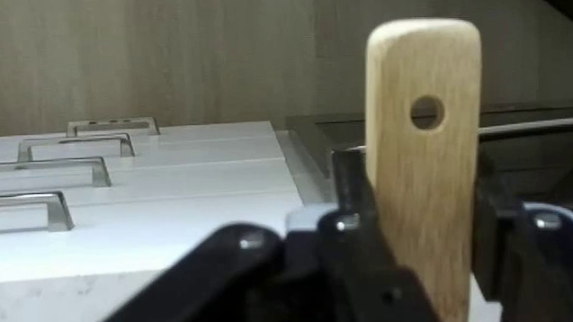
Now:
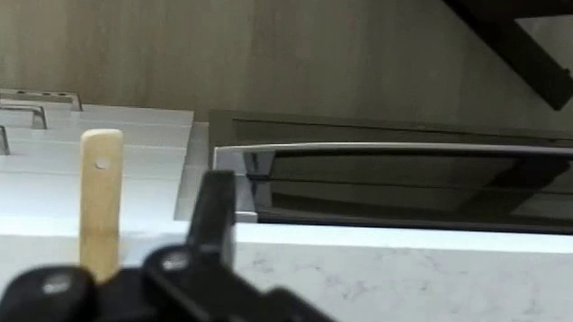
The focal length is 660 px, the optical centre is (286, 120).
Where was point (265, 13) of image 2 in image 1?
[325, 12]
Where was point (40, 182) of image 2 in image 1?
[155, 209]
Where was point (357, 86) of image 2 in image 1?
hidden
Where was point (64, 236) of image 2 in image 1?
hidden
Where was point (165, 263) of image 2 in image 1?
on the gripper
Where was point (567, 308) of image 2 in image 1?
out of view
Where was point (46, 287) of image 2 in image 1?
on the gripper
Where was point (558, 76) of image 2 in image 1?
out of view
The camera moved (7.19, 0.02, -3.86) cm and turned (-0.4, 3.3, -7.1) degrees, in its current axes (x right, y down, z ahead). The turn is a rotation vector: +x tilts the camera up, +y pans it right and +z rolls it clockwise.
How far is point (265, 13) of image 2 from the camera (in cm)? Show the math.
In image 1: (325, 12)
Lens distortion: small
Corrected for the turn = (325, 12) rotated by (0.4, -3.3, 7.1) degrees = (300, 11)
Disparity in x = 300 − 265 = 35 px
Pixels from centre = 300 − 286 = 14 px
Depth = (focal length × move right − pixels from centre × move ahead) / disparity = (660 × 7.19 − 14 × (-3.86)) / 35 = (4745.4 − (-54.04)) / 35 = 4799.44 / 35 = 137.1 cm
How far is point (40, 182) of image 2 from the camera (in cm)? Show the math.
In image 1: (155, 209)
Lens distortion: small
Corrected for the turn = (155, 209) rotated by (0.4, -3.3, 7.1) degrees = (105, 186)
Disparity in x = 105 − 40 = 65 px
Pixels from centre = 105 − 286 = -181 px
Depth = (focal length × move right − pixels from centre × move ahead) / disparity = (660 × 7.19 − (-181) × (-3.86)) / 65 = (4745.4 − 698.66) / 65 = 4046.74 / 65 = 62.3 cm
